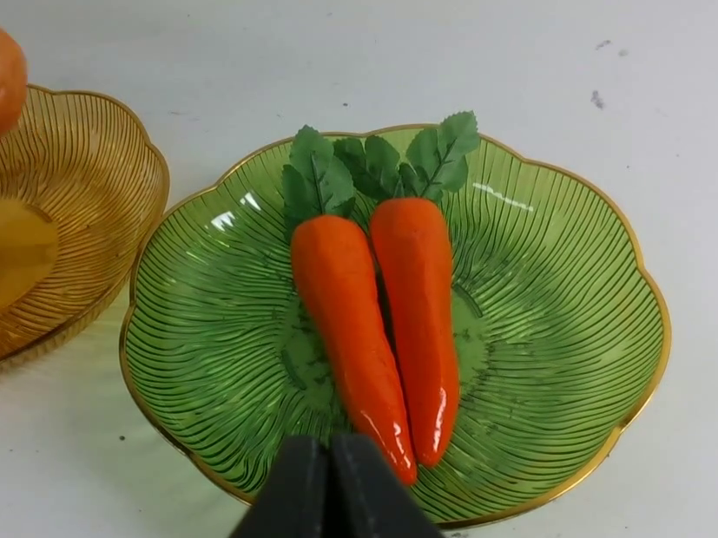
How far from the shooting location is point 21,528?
335 millimetres

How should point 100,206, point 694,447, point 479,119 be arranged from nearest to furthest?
point 694,447 < point 100,206 < point 479,119

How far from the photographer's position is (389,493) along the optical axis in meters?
0.10

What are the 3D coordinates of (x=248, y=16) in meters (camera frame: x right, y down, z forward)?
(-0.089, -0.203, 0.635)

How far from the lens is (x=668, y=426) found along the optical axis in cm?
36.5

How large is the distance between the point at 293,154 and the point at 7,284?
0.17m

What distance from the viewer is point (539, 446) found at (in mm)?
344

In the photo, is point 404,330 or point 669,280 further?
point 669,280

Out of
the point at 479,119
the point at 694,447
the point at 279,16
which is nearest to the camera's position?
the point at 694,447

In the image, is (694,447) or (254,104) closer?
(694,447)

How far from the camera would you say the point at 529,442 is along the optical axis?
0.35 metres

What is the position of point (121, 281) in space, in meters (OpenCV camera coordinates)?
(-0.124, 0.007, 0.405)

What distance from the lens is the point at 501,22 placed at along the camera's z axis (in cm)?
61.1

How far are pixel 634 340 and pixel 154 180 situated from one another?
0.873ft

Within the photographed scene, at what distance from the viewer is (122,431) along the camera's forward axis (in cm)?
36.7

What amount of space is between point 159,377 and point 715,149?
0.36 metres

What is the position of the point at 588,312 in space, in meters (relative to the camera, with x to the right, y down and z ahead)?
(0.110, 0.021, 0.389)

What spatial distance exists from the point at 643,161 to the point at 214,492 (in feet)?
1.06

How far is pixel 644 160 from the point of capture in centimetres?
49.4

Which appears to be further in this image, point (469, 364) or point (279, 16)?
point (279, 16)

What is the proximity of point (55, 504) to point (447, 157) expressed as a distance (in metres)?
0.27

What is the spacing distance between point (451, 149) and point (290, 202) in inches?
3.66

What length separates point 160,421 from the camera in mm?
328
